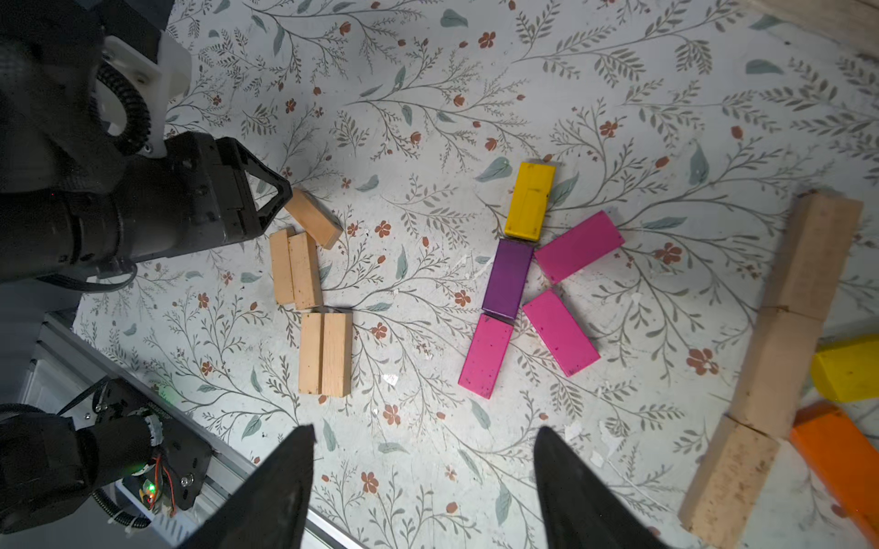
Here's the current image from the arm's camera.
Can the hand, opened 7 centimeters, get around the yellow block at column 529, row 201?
yep
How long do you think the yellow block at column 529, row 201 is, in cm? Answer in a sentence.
At its longest, the yellow block at column 529, row 201 measures roughly 6.2 centimeters.
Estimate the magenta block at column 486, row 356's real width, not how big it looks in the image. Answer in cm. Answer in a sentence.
The span of the magenta block at column 486, row 356 from edge to edge is 2.9 centimeters.
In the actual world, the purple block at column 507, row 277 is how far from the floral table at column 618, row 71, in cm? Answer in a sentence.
Measured in 3D, the distance from the purple block at column 507, row 277 to the floral table at column 618, row 71 is 19.0 centimeters.
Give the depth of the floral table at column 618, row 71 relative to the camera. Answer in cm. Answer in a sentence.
The camera is separated from the floral table at column 618, row 71 by 26.2 centimeters.
